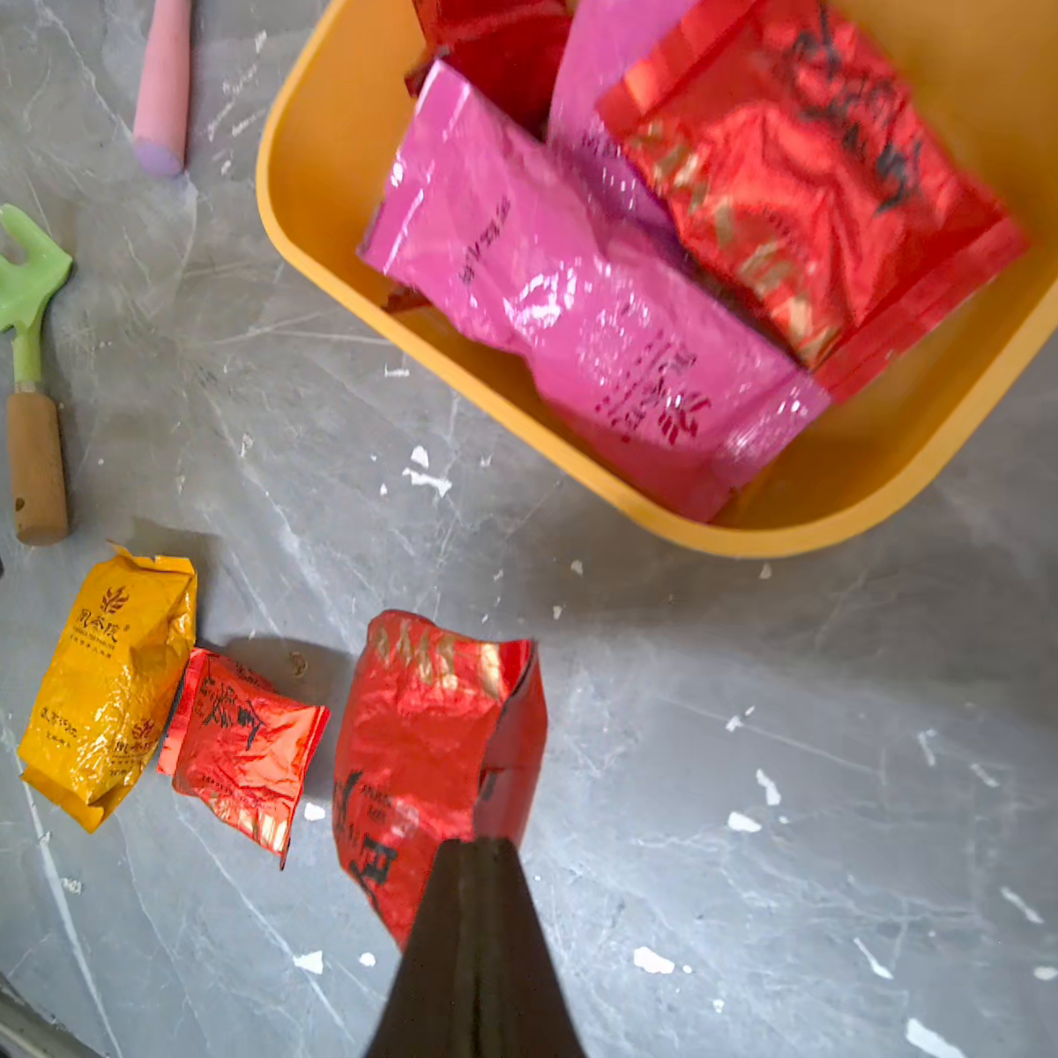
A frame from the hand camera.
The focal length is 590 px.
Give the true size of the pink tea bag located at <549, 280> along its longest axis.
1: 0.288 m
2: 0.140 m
2
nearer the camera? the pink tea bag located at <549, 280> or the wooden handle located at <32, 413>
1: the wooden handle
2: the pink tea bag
2
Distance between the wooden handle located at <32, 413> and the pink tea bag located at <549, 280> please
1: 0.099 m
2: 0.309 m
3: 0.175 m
2
